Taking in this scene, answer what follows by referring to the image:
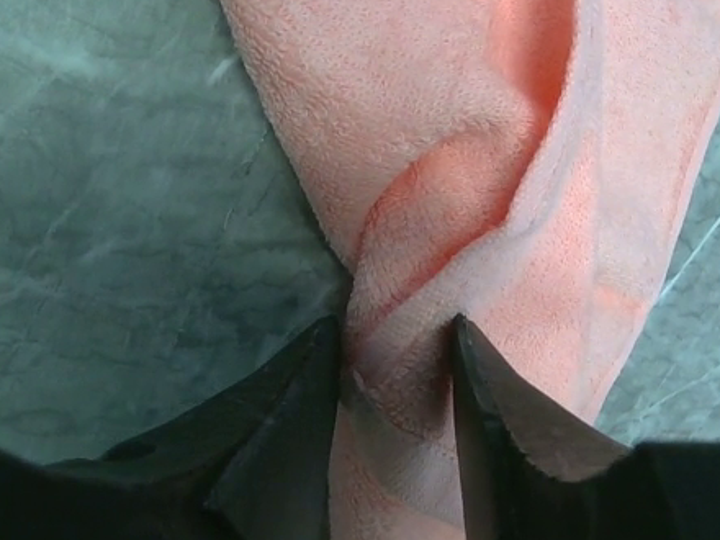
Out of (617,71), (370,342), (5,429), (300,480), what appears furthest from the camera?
(617,71)

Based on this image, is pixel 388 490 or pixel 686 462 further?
pixel 388 490

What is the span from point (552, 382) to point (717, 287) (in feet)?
0.34

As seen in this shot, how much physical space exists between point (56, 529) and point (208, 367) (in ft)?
0.34

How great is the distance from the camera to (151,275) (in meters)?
0.13

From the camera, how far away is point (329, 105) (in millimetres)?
130

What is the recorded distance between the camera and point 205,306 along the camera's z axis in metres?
0.14

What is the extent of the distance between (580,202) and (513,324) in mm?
39

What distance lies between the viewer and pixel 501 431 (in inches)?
3.25

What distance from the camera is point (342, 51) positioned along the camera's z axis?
12.7cm

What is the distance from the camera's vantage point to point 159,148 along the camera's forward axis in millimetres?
128

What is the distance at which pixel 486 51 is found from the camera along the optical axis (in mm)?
144

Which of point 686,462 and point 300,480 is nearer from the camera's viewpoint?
point 686,462

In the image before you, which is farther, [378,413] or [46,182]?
[378,413]

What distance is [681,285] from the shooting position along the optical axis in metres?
0.23

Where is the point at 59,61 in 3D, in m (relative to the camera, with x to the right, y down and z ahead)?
(-0.052, -0.037, 0.116)

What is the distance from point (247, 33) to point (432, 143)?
44 mm

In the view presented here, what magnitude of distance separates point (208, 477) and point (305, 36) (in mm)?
88

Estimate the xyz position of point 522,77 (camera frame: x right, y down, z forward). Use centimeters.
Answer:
(3.8, -4.5, 14.7)

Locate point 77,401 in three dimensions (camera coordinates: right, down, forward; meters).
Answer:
(-0.056, 0.026, 0.133)

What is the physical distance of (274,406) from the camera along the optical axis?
0.09 metres

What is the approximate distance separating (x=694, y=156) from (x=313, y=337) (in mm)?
148

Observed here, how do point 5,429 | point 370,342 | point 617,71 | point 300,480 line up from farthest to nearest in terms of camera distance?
1. point 617,71
2. point 370,342
3. point 5,429
4. point 300,480
